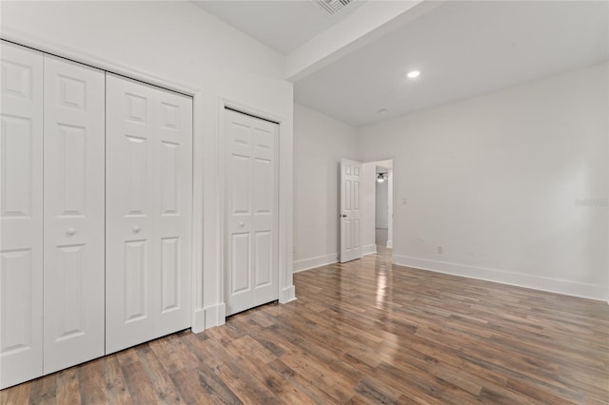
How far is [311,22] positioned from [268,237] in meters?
2.34

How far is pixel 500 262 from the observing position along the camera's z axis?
3881mm

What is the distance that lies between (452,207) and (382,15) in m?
3.48

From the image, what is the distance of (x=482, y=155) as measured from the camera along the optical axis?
13.4ft

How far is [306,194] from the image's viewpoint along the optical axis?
4.68 m

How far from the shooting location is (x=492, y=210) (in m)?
3.99

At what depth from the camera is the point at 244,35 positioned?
2674 mm

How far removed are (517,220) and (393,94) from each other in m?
2.73

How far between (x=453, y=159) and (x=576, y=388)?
3535 millimetres

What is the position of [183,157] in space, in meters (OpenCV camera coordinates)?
(-1.12, -0.42, 2.27)

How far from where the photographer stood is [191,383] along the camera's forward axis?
5.33ft

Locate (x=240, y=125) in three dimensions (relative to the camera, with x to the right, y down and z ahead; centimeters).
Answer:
(-70, -83, 268)

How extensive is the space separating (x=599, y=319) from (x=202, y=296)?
4.09 m

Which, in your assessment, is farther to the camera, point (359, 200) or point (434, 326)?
point (359, 200)

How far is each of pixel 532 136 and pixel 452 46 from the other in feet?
6.77

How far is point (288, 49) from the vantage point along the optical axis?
2.95m

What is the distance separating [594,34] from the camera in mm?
2605

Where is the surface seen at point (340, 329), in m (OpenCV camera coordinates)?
(0.34, 1.21, 2.36)

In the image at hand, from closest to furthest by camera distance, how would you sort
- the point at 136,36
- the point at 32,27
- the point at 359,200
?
the point at 32,27
the point at 136,36
the point at 359,200

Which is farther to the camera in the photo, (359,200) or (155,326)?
(359,200)

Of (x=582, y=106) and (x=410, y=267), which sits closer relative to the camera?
(x=582, y=106)

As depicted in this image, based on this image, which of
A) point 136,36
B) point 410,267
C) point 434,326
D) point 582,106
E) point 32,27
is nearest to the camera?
point 32,27

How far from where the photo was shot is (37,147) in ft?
5.38
